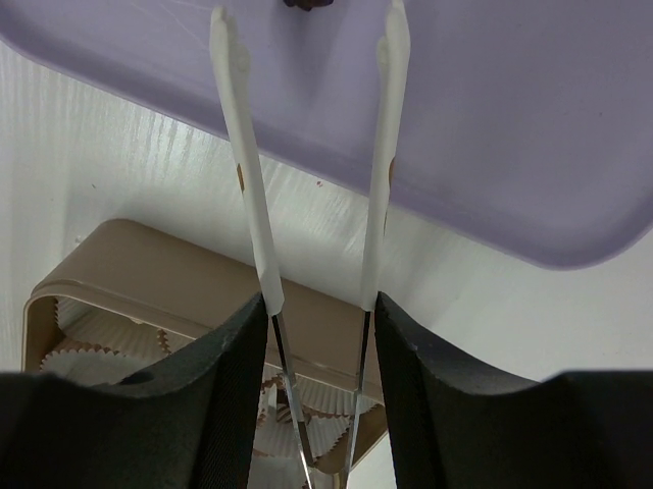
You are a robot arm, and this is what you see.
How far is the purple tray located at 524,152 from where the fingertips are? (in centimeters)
11.7 centimeters.
